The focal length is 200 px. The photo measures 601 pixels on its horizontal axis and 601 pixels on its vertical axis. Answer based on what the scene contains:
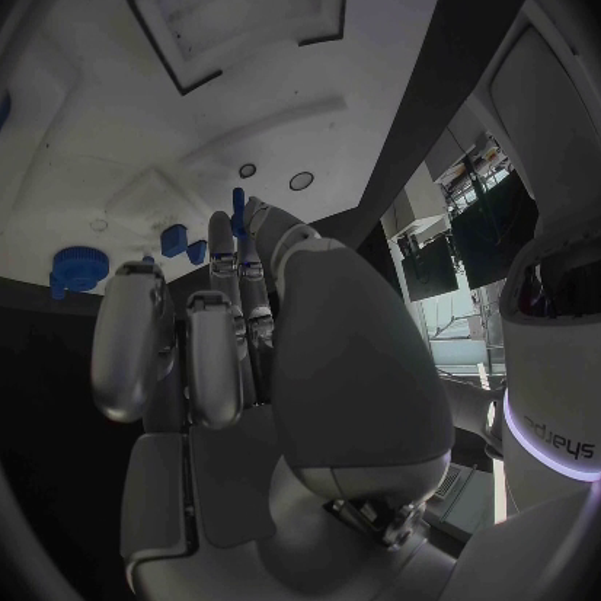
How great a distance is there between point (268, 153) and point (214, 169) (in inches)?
1.48

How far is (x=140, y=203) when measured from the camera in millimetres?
104

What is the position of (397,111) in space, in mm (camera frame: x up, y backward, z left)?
(117, -115, -79)

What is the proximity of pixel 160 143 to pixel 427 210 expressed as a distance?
1.72 metres

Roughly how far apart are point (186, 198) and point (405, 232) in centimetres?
179.1

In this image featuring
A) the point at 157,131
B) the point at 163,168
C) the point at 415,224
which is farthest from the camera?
the point at 415,224

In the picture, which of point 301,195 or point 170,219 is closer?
point 170,219

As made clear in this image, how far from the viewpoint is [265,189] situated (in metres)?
0.15

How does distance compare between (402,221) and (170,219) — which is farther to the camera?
(402,221)

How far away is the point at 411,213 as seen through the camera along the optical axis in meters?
1.31

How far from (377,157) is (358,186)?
44 mm

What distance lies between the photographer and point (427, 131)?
14.5 cm

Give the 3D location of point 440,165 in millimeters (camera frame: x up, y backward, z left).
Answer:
(548, -776, -738)

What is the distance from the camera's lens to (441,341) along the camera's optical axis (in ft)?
10.85

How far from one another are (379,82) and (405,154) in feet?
0.37

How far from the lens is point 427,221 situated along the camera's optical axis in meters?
1.41

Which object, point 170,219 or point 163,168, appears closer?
point 163,168

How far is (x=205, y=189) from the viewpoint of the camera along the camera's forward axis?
0.12m

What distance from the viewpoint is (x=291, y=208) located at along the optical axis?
199mm

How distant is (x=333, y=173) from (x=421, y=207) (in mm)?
1534

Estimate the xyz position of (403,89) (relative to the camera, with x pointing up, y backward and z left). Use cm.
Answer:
(11.6, -9.4, -7.4)

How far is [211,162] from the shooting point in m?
0.10

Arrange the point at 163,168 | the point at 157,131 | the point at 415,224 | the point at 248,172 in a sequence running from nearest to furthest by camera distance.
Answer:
the point at 157,131 < the point at 163,168 < the point at 248,172 < the point at 415,224
